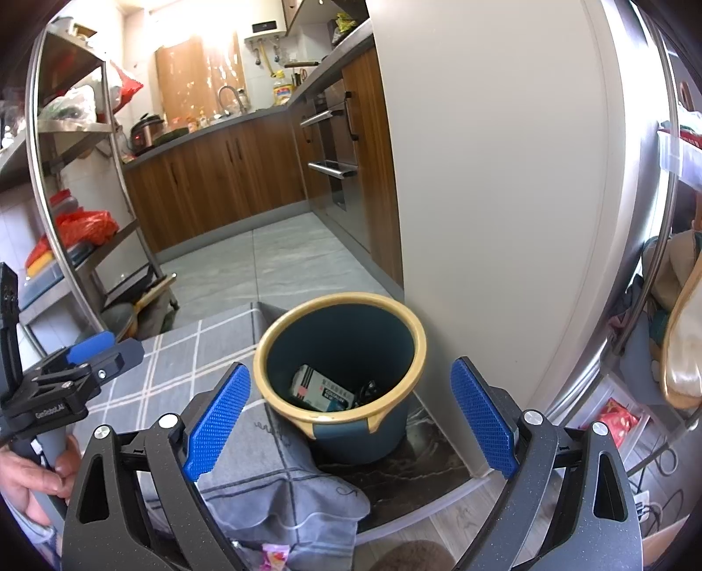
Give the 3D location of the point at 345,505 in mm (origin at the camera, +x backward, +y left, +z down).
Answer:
(-294, 9, 305)

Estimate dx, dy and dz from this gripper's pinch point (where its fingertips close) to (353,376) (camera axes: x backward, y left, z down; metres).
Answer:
(-0.444, -0.003, 0.152)

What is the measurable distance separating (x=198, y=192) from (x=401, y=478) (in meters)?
1.854

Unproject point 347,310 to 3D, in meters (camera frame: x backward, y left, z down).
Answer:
(-0.493, 0.008, 0.037)

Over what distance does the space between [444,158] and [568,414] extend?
1.323 feet

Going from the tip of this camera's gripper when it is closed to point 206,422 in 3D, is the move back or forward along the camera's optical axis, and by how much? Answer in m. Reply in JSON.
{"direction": "back", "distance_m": 0.058}

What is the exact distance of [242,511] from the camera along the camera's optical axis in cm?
24.7

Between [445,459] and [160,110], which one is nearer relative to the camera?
[445,459]

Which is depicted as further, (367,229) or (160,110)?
(160,110)

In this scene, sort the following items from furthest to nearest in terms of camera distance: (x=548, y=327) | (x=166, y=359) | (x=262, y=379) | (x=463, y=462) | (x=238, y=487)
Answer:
(x=166, y=359)
(x=463, y=462)
(x=262, y=379)
(x=238, y=487)
(x=548, y=327)

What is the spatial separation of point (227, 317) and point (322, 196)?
39.10 inches

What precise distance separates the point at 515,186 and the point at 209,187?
1.819 meters

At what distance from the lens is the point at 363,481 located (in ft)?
1.405

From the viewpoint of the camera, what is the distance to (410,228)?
380mm

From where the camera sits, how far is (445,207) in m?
0.284

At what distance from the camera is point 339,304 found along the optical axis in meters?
0.491

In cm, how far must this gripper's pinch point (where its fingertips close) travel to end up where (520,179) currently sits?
18.7

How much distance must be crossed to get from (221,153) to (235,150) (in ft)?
0.314

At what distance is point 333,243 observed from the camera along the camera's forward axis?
1.359m

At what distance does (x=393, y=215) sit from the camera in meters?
0.660

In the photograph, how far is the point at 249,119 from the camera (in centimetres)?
139.3

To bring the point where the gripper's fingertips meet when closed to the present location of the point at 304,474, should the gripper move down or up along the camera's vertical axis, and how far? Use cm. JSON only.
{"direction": "down", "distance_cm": 19.4}

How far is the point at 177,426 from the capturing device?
0.063m

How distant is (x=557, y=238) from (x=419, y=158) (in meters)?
0.196

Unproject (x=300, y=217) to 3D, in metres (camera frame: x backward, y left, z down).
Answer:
(-1.811, 0.359, -0.503)

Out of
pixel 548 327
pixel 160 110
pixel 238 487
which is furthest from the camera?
pixel 160 110

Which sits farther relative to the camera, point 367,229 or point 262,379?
point 367,229
